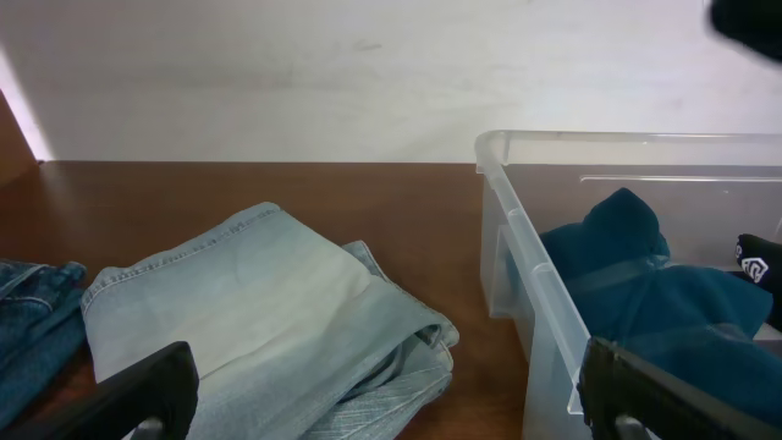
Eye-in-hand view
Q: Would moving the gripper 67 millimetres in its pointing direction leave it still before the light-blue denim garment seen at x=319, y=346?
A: Yes
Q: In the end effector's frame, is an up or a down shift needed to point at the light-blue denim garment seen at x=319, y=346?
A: Down
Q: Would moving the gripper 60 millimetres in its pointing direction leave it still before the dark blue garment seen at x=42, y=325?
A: Yes
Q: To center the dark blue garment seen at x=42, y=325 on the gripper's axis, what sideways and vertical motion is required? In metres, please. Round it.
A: 0.25 metres left, 0.12 metres down
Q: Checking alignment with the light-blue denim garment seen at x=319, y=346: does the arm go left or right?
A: Left
